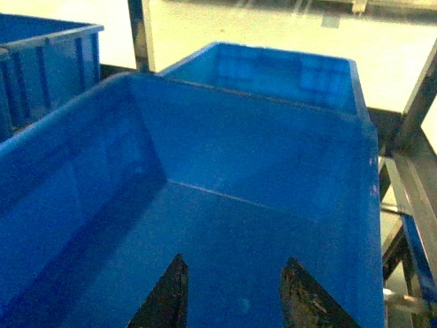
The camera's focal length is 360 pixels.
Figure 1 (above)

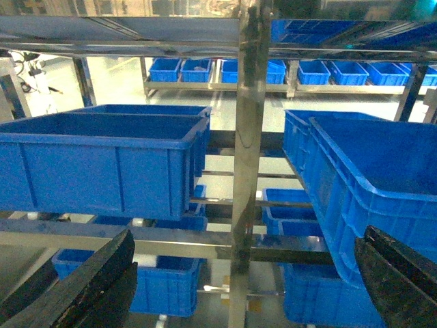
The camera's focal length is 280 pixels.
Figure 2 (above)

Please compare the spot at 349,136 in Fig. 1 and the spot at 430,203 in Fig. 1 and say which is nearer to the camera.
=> The nearer one is the spot at 349,136 in Fig. 1.
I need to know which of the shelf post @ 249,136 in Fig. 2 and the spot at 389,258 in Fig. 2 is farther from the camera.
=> The shelf post @ 249,136 in Fig. 2 is the farther one.
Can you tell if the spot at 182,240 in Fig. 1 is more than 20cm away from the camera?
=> Yep
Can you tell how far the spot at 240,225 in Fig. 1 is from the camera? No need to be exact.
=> About 49cm from the camera.
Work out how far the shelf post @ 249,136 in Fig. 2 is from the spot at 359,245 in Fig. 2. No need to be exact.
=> 30cm
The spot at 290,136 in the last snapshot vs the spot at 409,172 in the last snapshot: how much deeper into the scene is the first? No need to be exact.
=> 23cm, approximately.
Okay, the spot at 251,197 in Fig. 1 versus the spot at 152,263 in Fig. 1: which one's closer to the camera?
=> That would be the spot at 152,263 in Fig. 1.
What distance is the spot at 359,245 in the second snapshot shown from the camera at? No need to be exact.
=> Around 11cm.
